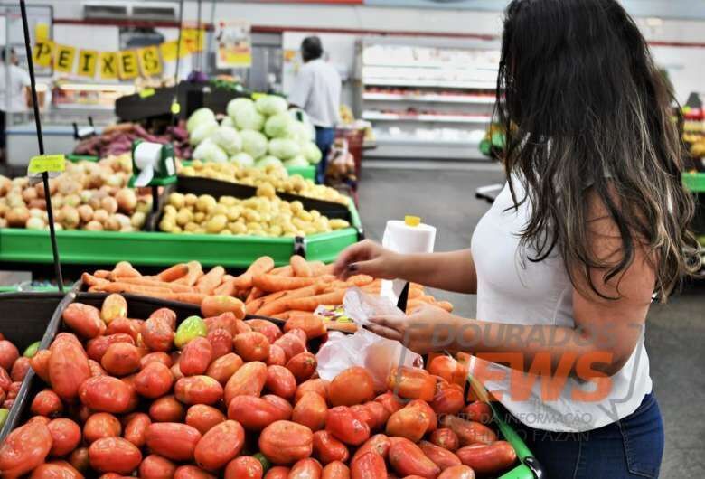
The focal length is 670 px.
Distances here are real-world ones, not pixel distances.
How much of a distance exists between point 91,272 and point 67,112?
30.3ft

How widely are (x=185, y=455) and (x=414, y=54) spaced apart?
41.2ft

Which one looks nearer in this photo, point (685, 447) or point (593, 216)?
point (593, 216)

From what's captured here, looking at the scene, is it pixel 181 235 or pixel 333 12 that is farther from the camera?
pixel 333 12

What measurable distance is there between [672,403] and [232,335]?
2858 millimetres

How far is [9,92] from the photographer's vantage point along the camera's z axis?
950 centimetres

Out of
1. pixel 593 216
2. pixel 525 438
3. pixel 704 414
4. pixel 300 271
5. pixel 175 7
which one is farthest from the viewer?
pixel 175 7

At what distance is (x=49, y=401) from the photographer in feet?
4.59

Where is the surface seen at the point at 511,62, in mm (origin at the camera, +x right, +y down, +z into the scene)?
(316, -352, 1325)

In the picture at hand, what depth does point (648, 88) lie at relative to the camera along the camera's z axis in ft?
4.23

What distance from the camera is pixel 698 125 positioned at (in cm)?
758

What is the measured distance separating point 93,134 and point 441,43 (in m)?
8.42

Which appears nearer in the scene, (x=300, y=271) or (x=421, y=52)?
(x=300, y=271)

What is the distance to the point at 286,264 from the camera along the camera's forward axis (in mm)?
3156

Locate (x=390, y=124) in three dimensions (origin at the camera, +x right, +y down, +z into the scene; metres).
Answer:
(0.78, -2.35, 13.59)

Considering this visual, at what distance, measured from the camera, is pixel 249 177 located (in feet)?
14.1

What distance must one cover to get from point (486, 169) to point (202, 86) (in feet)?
25.7

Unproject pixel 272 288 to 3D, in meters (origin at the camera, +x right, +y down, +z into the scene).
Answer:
(-0.31, 0.19, 2.58)

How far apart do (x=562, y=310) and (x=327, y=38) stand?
490 inches

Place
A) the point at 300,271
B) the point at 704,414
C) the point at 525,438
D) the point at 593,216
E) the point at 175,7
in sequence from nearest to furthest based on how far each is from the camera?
1. the point at 593,216
2. the point at 525,438
3. the point at 300,271
4. the point at 704,414
5. the point at 175,7

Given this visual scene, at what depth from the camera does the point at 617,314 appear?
47.0 inches

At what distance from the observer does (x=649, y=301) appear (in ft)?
3.96

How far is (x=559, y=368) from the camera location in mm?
1312
